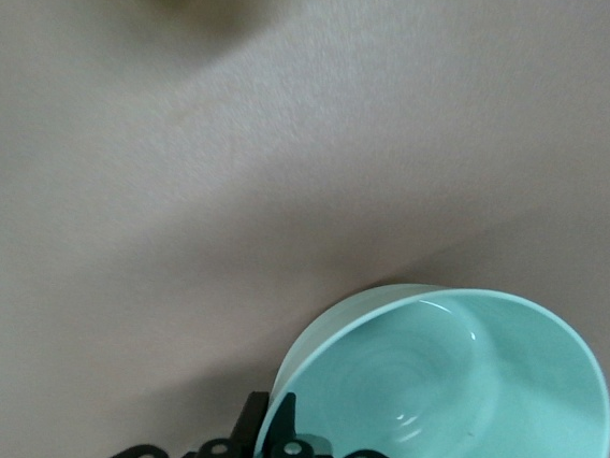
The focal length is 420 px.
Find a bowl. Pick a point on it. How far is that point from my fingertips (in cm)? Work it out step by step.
Where the fingertips would meet: pixel (269, 416), depth ≈ 16.4 cm
Bowl: pixel (471, 386), depth ≈ 17.0 cm
Ahead = object depth − fingertip depth = 17.0 − 16.4 = 0.6 cm
Right of the fingertips ≈ 8.3 cm
Down from the fingertips ≈ -1.0 cm
Straight-line distance = √(ahead² + right² + down²) = √(0.6² + 8.3² + (-1.0)²) = 8.4 cm
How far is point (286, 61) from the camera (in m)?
0.148
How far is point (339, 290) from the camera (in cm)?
16.7
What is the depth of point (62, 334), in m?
0.172
